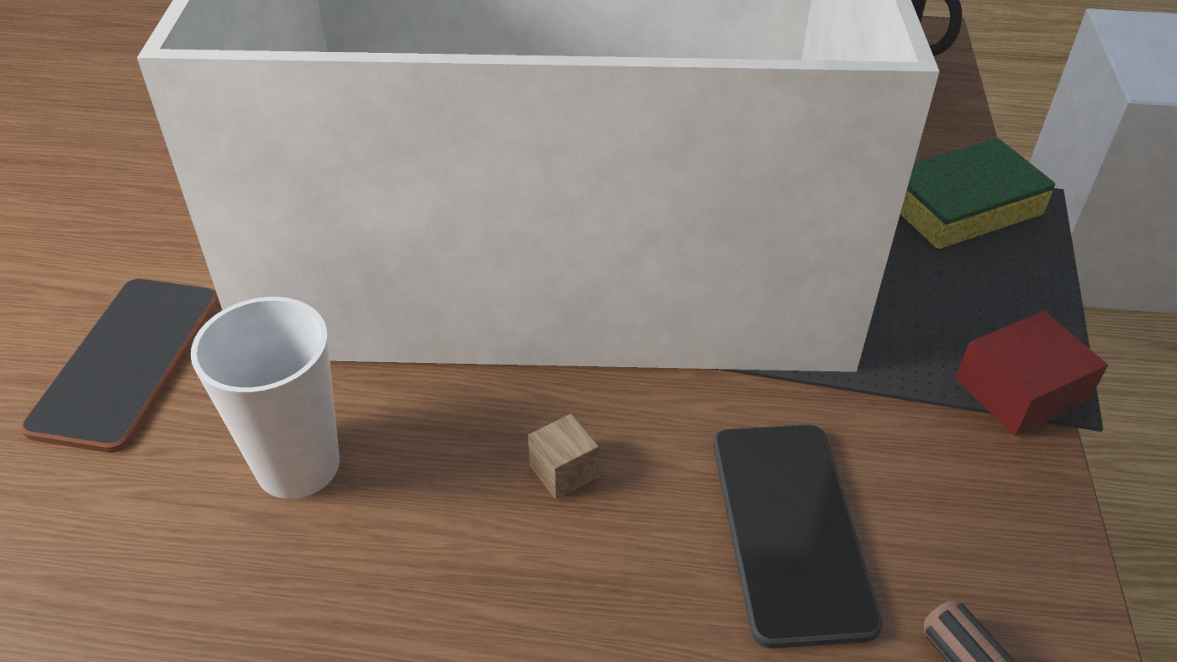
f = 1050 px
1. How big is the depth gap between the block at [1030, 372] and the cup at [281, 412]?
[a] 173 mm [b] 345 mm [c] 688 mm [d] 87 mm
d
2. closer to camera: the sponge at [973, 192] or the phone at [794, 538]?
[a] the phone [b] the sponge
a
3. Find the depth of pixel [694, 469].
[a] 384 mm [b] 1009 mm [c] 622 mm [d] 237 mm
c
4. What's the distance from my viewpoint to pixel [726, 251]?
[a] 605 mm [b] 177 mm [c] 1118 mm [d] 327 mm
a
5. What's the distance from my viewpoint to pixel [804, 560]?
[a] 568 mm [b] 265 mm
a
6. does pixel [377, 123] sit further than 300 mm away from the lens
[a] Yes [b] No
a
